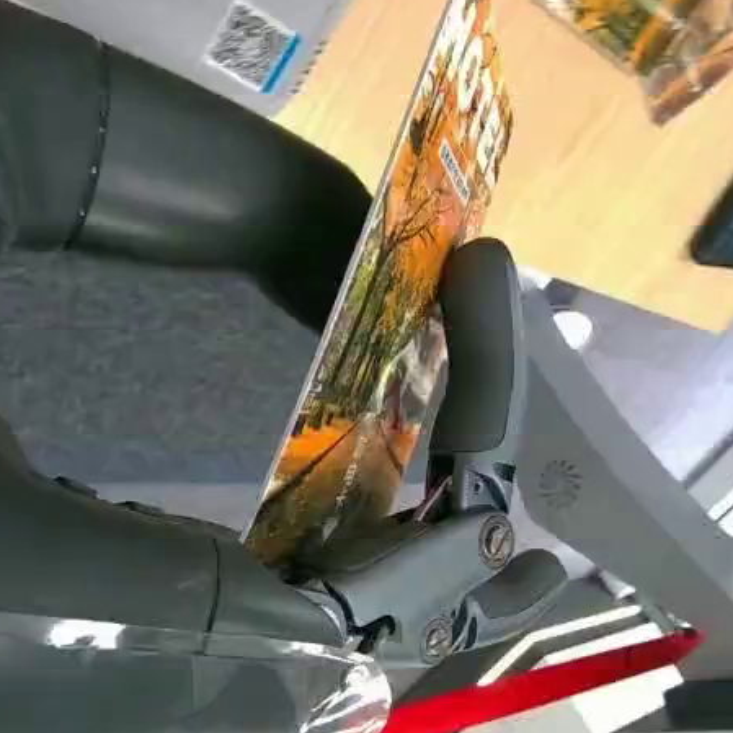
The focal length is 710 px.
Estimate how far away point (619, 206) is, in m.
0.407
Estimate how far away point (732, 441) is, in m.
3.106
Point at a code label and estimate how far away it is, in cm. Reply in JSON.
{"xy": [240, 39], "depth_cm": 21.2}
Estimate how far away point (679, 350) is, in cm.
224.1
